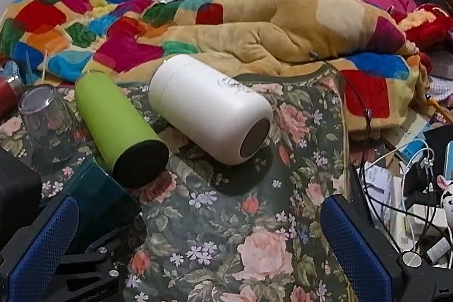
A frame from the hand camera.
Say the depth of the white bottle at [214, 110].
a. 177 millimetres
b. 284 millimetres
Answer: b
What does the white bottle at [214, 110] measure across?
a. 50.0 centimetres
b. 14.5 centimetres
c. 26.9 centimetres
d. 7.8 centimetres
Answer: d
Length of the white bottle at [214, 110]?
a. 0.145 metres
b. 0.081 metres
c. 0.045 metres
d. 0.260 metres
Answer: a
